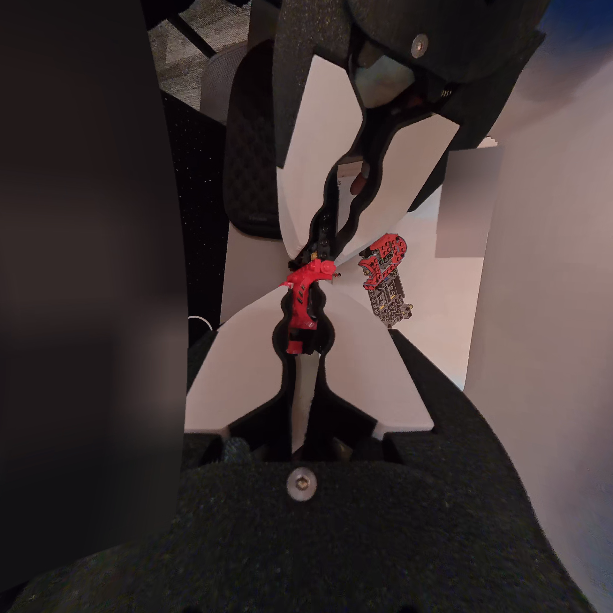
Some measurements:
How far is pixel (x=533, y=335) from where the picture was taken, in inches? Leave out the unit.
7.3

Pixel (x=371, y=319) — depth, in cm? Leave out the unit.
10.0

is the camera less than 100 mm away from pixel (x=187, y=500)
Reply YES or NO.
YES

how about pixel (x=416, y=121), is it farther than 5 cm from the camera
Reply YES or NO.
YES

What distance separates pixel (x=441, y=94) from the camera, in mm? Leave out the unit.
102

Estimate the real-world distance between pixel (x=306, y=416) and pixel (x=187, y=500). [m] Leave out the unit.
0.260

